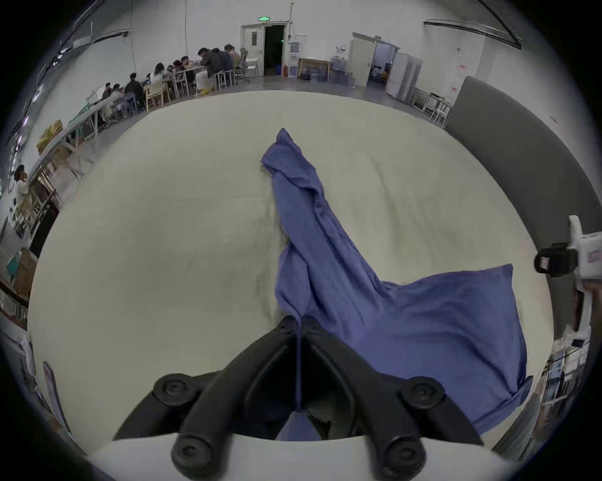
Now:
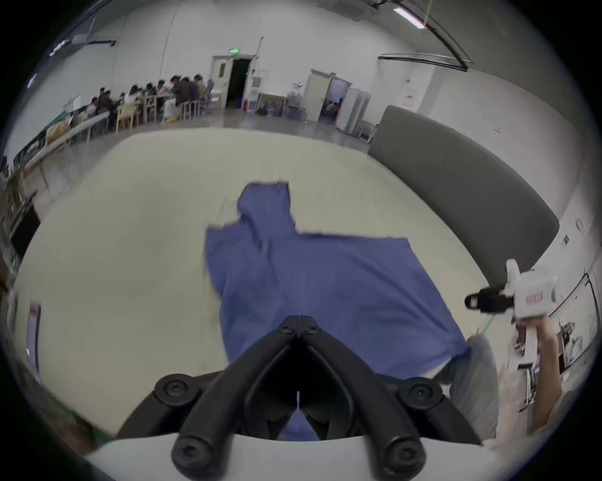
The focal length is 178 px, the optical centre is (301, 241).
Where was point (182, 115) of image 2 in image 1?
[217, 85]
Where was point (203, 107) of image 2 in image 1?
[239, 76]
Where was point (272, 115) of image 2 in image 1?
[317, 80]
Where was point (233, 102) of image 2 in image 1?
[271, 69]
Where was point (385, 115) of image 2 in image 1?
[464, 86]
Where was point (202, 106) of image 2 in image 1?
[238, 75]
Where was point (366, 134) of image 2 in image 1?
[420, 102]
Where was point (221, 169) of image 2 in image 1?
[270, 144]
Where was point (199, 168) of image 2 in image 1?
[233, 145]
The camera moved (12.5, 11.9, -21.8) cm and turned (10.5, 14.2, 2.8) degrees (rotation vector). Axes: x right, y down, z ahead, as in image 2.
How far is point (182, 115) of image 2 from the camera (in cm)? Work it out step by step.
Same point in image 1: (217, 85)
Lens distortion: too large to triangulate
Depth ≈ 313.5 cm
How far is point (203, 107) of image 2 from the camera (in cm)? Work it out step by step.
Same point in image 1: (239, 76)
Lens distortion: too large to triangulate
Depth ≈ 381.1 cm
